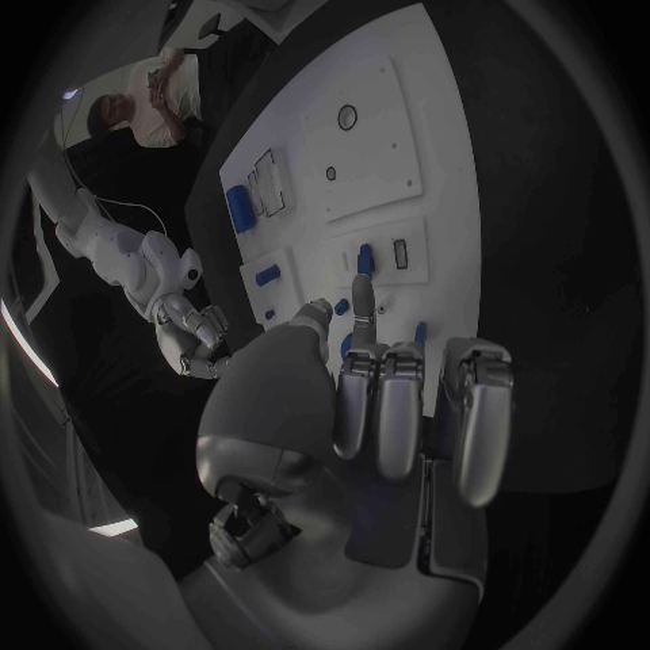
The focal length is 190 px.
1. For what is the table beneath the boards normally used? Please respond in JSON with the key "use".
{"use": "supporting objects at a convenient working height"}
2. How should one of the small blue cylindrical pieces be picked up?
Gently, with a fingertip pinch
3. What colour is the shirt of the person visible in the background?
The person's shirt is white.
4. How far from the camera would you say the spot at pixel (178, 268) is? I need it in metres.
0.208m.
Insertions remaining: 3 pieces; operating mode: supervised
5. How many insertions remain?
There are 3 pieces remaining to be inserted.
6. Give me the depth of the spot at pixel (466, 332). I need it in metres.
0.150m.
7. Depth to the blue peg at (367, 259), please. I need it in metres.
0.161m.
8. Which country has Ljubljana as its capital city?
Slovenia
